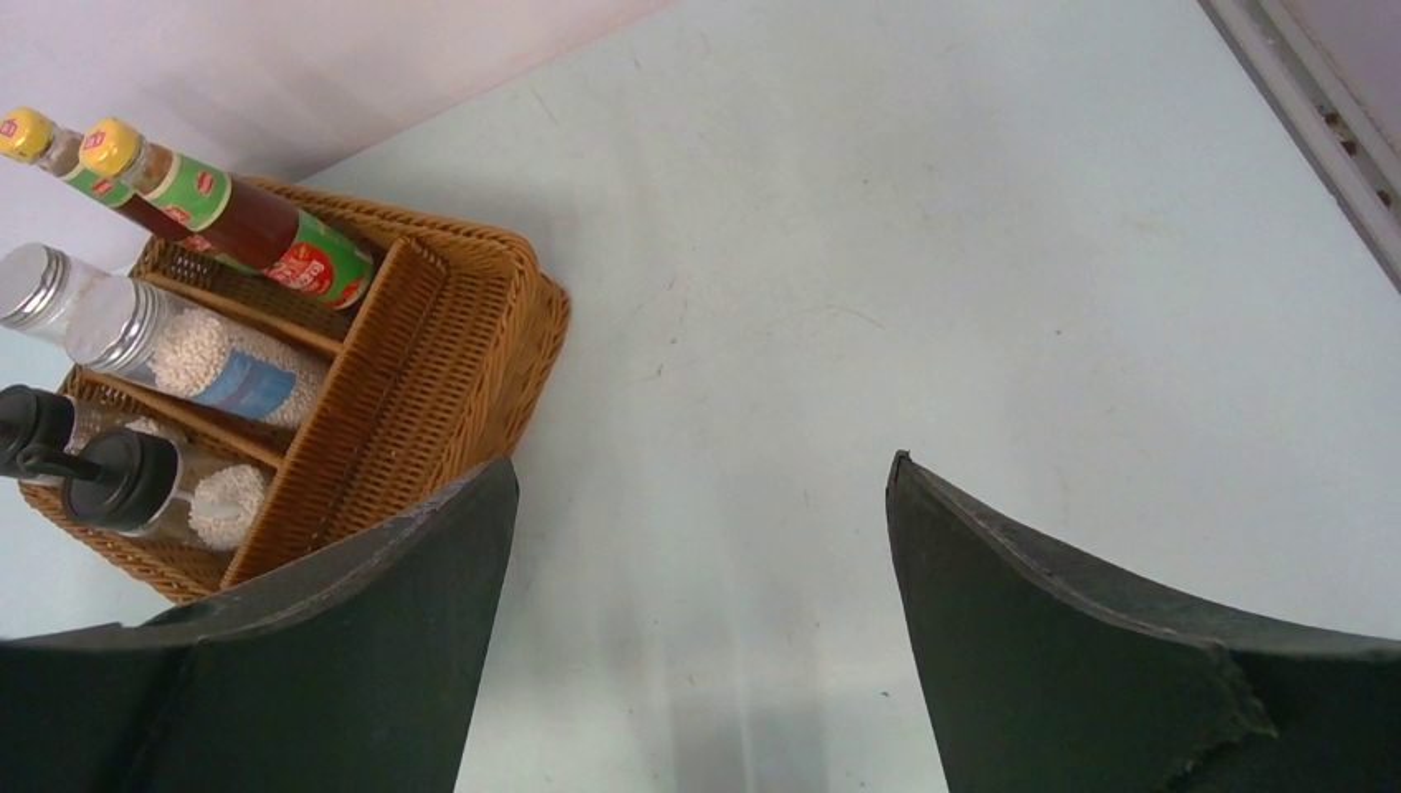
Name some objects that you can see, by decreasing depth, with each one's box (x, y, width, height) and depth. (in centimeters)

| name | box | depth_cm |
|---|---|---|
| brown wicker basket | [23, 180, 547, 421] | 51.1 |
| sauce bottle | [79, 119, 296, 190] | 46.2 |
| clear jar with silver lid | [0, 243, 109, 102] | 45.0 |
| sauce bottle | [0, 107, 248, 166] | 43.8 |
| clear jar with black lid | [20, 428, 221, 119] | 42.0 |
| clear jar with silver lid | [64, 278, 265, 152] | 40.5 |

